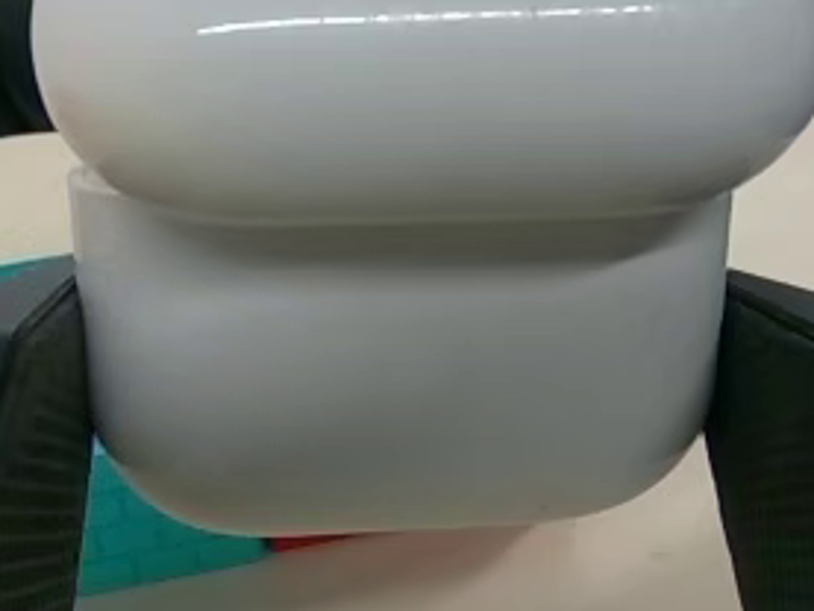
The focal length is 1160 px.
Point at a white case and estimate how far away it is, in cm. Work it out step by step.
Pixel: (407, 283)
Opposite edges: (71, 214), (729, 205)
Apparent size = √((729 - 71)² + (214 - 205)²) = 658 px
Physical size ≈ 5.0 cm
Distance = focal length × physical size / apparent size = 1160 × 5.0 / 658 = 8.8 cm
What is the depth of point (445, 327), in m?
0.09
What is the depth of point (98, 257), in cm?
8.7
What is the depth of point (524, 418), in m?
0.09
